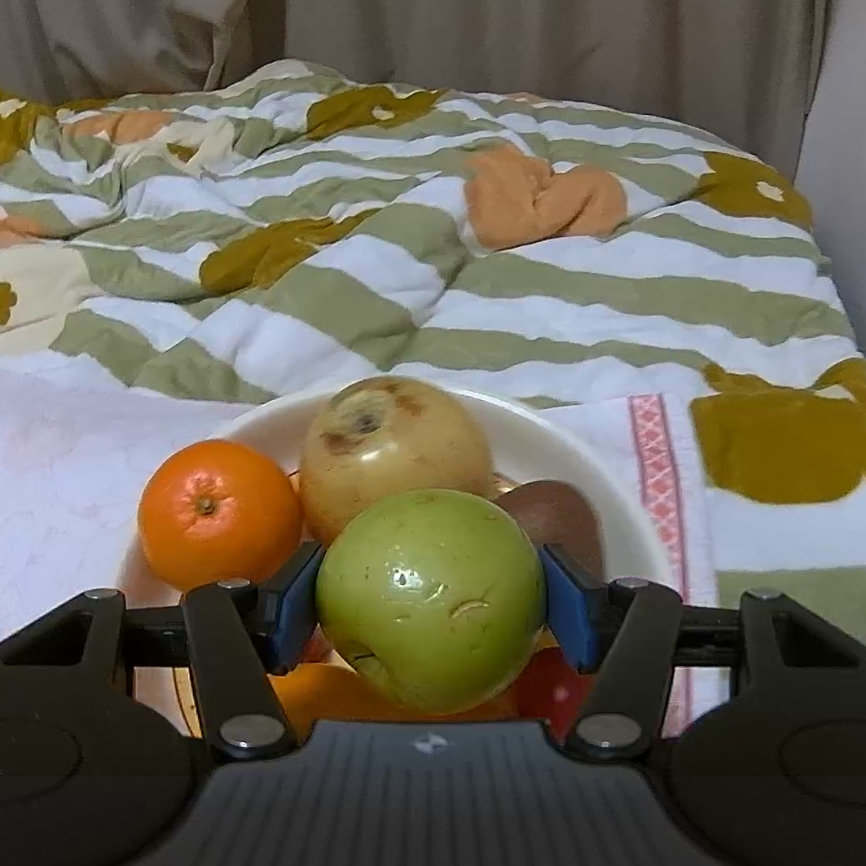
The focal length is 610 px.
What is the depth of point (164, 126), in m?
0.92
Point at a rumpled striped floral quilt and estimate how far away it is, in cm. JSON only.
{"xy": [388, 252], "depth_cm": 62.7}
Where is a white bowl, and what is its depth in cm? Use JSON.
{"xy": [545, 445], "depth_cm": 23.9}
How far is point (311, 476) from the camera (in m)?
0.20
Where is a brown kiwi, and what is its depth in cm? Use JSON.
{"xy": [556, 519], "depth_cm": 18.9}
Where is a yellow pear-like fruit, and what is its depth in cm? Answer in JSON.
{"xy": [396, 450], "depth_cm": 19.5}
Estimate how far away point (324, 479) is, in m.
0.20
